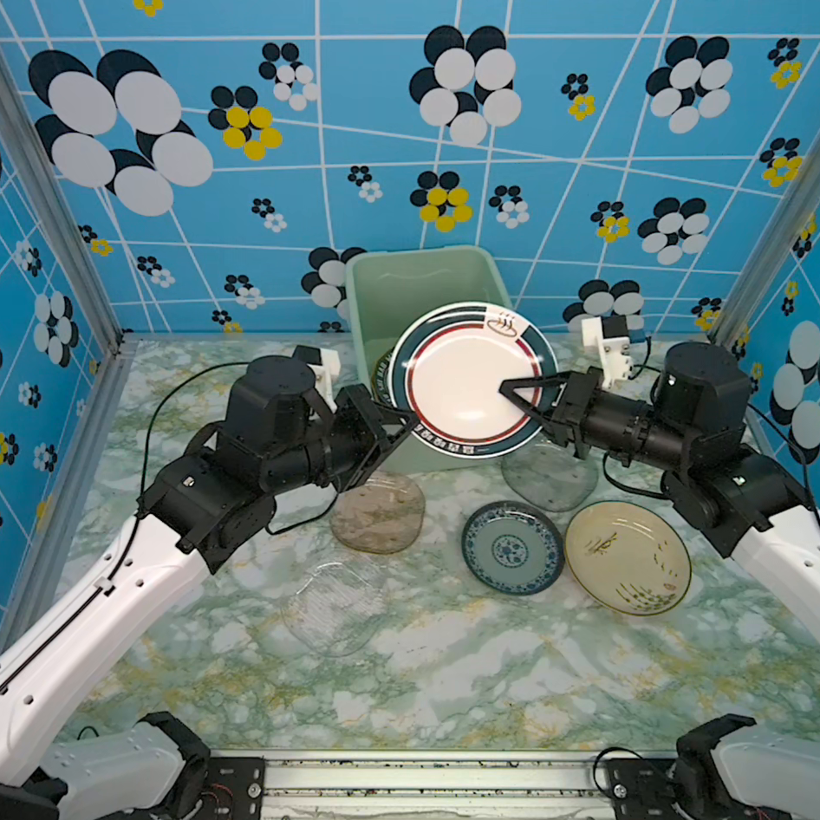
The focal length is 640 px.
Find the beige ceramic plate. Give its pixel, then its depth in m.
(625, 555), 0.941 m
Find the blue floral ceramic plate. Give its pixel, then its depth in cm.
(512, 547), 95.3 cm
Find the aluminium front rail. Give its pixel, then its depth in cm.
(510, 807), 75.0 cm
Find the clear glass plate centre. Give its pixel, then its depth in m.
(336, 608), 0.900 m
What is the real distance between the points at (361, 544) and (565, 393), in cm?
44.3
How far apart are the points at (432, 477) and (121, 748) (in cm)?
58.4
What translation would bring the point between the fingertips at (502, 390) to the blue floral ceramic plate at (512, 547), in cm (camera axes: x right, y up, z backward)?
6.6, -23.3, -25.9
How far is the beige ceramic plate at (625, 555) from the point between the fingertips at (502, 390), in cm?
41.5
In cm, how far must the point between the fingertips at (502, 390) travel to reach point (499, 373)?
2.1
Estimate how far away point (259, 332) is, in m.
1.243
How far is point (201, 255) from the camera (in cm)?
113.9
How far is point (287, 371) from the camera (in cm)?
52.4
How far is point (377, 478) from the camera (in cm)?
102.8
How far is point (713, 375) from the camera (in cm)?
53.0
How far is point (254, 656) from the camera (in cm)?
85.3
